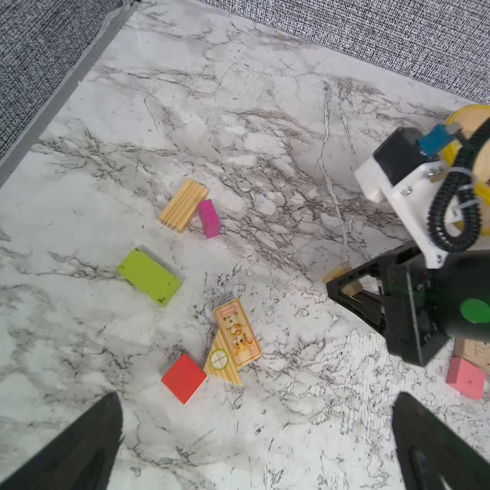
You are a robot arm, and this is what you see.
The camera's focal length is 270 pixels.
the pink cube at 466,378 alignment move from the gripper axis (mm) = right: 230, then down: 160
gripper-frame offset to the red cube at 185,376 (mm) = left: 63, then down: 124, then forward: 119
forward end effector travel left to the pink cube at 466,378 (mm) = 143
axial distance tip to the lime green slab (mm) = 185
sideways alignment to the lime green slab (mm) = left: 114
